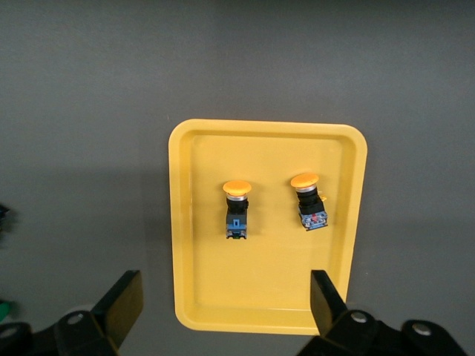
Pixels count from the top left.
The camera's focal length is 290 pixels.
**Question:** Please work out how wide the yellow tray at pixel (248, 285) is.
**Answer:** 26.6 centimeters

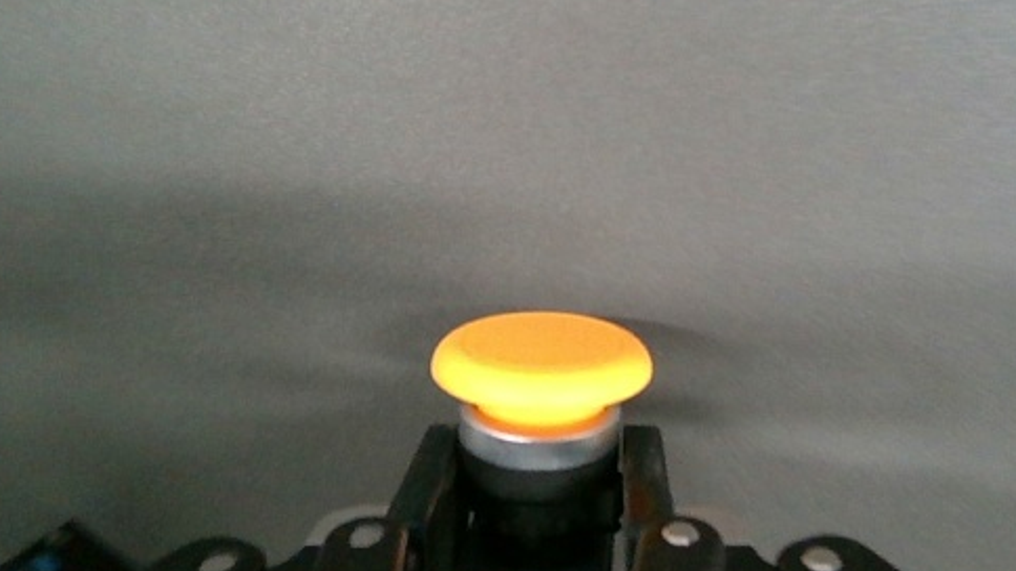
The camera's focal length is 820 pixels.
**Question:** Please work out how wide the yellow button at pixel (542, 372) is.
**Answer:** 3.9 centimeters

